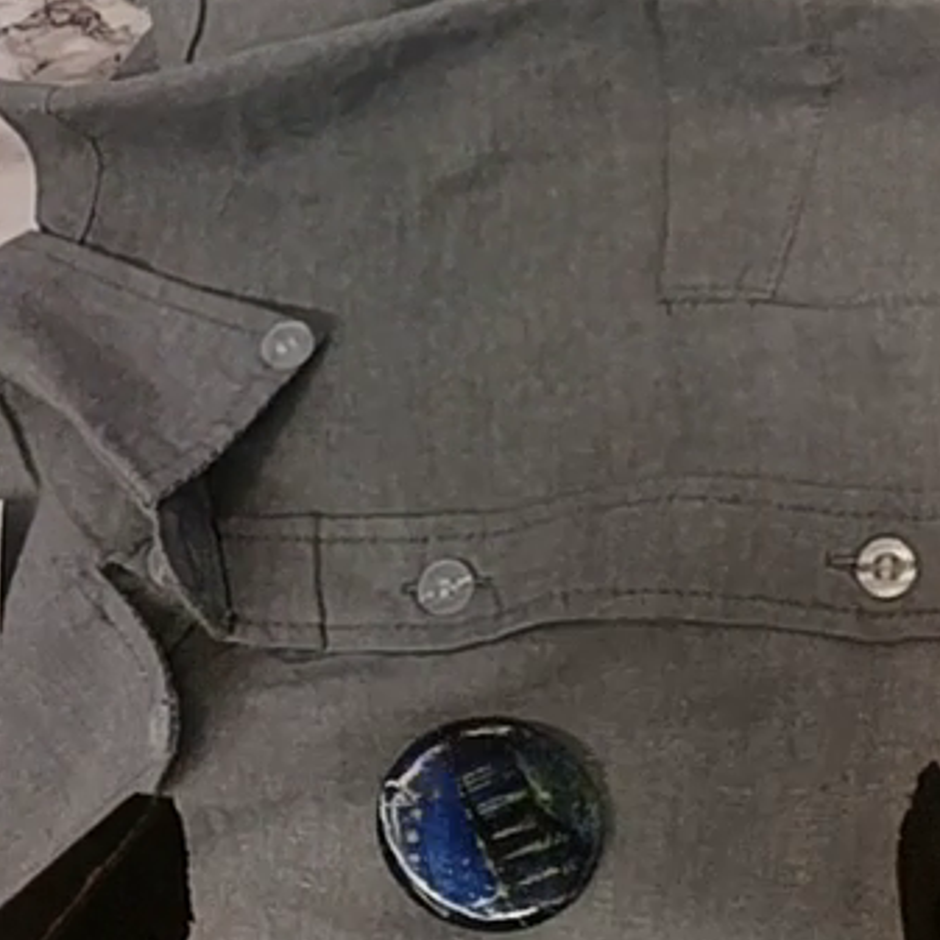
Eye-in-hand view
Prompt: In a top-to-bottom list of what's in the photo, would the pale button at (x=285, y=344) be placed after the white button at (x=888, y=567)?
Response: no

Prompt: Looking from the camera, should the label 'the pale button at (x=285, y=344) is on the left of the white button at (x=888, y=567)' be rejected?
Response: no

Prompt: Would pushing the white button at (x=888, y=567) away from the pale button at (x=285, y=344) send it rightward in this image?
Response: yes

